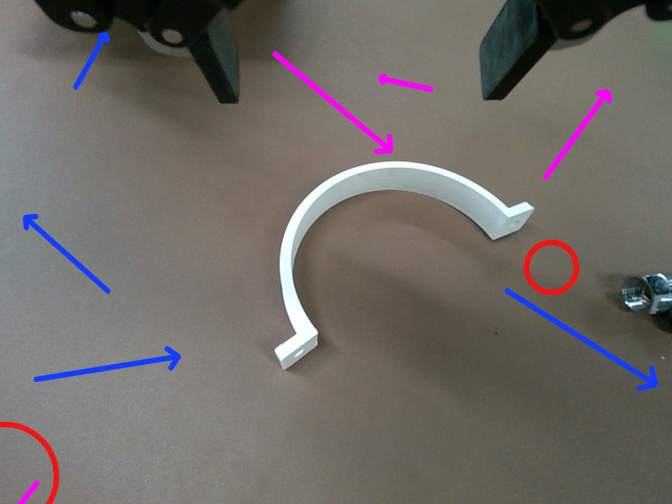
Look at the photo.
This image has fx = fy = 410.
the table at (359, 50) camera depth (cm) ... 38.1
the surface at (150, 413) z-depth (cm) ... 22.3
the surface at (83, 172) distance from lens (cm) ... 29.9
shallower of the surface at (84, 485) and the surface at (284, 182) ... surface at (84, 485)
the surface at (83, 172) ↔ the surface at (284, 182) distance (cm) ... 15.0
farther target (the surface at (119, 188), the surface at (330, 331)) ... surface at (119, 188)
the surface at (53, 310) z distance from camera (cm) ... 24.8
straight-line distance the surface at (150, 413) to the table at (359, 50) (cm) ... 34.3
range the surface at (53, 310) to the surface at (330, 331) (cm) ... 17.1
